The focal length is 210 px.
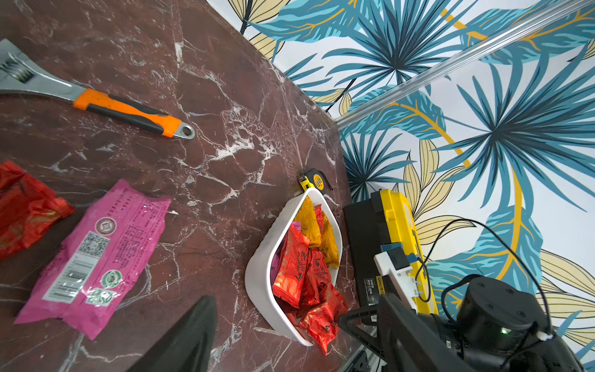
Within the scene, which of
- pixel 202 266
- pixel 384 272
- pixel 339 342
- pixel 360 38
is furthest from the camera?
pixel 360 38

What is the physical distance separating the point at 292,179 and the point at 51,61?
1.280 ft

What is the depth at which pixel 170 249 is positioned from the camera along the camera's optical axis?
250 millimetres

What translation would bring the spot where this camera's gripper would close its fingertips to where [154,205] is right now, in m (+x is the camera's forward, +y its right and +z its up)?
(0.128, -0.153, 0.030)

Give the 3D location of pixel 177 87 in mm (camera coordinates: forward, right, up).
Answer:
(314, -179, 139)

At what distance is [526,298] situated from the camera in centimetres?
23.8

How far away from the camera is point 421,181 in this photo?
28.19 inches

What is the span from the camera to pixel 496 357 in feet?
0.82

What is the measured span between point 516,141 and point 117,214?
2.950 feet

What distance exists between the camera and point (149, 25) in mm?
304

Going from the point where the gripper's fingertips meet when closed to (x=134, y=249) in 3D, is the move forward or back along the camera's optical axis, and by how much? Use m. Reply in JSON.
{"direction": "forward", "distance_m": 0.105}

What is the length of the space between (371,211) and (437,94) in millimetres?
468

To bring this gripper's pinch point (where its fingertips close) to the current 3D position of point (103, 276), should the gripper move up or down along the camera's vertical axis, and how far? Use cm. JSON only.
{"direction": "down", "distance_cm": 2.2}

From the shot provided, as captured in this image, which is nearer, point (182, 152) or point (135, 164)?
point (135, 164)

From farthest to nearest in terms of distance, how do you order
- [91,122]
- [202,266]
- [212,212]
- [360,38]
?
1. [360,38]
2. [212,212]
3. [202,266]
4. [91,122]

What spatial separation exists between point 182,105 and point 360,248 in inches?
22.40

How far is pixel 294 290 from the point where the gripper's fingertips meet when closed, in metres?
0.23

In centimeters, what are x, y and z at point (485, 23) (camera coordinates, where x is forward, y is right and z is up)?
(60.2, 54.7, 44.1)

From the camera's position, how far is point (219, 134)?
35.6 cm

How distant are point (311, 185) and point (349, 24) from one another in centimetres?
41.2

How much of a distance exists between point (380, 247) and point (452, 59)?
0.64 metres

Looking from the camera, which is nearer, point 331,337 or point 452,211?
point 331,337

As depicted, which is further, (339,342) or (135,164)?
(339,342)

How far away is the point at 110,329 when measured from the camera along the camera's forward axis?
0.19m

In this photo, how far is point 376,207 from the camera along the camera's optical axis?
61.5 centimetres

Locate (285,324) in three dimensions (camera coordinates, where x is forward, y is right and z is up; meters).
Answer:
(0.284, -0.015, -0.178)

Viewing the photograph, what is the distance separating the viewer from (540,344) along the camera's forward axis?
227mm
